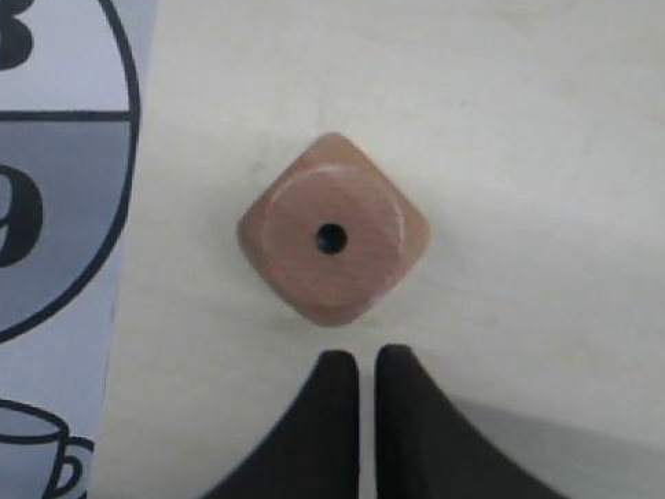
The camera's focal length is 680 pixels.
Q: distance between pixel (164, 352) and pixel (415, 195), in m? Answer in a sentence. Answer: The actual distance between pixel (164, 352) and pixel (415, 195) is close to 0.066 metres.
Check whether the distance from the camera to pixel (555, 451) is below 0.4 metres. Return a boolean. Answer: true
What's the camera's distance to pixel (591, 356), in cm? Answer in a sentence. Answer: Pixel (591, 356) lies at roughly 15.1 centimetres from the camera.
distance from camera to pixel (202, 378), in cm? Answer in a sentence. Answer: Seen from the camera, pixel (202, 378) lies at a depth of 15.3 centimetres.
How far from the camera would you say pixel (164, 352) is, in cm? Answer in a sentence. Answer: The camera sees pixel (164, 352) at a depth of 15.2 centimetres.
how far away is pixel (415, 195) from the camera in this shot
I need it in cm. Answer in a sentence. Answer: Pixel (415, 195) sits 14.8 centimetres from the camera.
